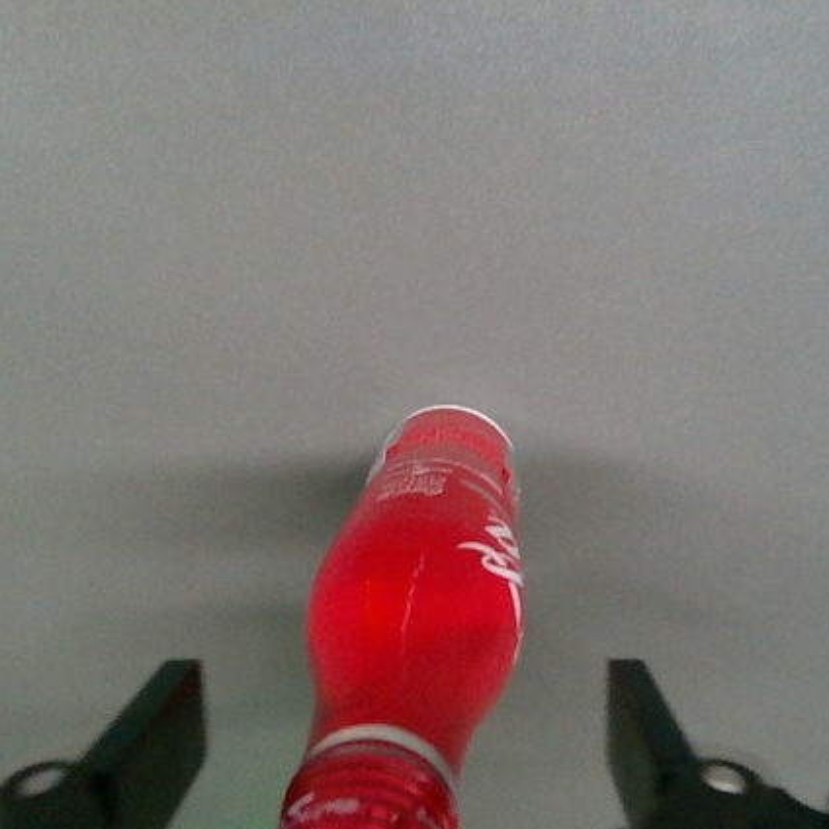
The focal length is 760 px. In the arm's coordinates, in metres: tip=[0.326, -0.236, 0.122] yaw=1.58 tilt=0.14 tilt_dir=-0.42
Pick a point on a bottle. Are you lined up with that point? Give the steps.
Bottle: at (417, 605)
Spot straight below the gripper: (439, 470)
Offset right in the image ≈ 0.005 m, ignoring height (the point only appears left of the landing spot because of the viewpoint)
Offset up in the image ≈ 0.021 m, ignoring height (the point only appears below the landing spot because of the viewpoint)
Image right, in the arm's axes = (cos(yaw), sin(yaw)) = (cos(1.58), sin(1.58)) = (-0.009, 1.000)
Image up, in the arm's axes = (-sin(yaw), cos(yaw)) = (-1.000, -0.009)
Move = offset right × image right + offset up × image up = 0.005 × (-0.009, 1.000) + 0.021 × (-1.000, -0.009) = (-0.021, 0.005) m
New position = tip + move = (0.326, -0.236) + (-0.021, 0.005) = (0.305, -0.231) m
Distance to move = √((-0.021)² + 0.005²) = 0.022 m
Lined up (within 0.02 m)? 0.022 ≥ 0.02, so no
